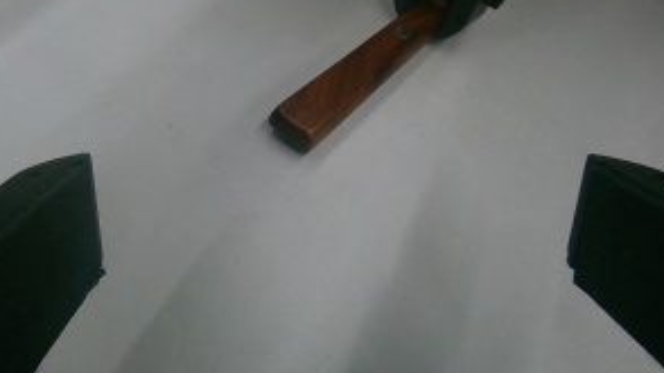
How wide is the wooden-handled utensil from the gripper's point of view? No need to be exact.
15 mm

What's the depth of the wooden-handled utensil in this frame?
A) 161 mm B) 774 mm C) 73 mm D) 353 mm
A)

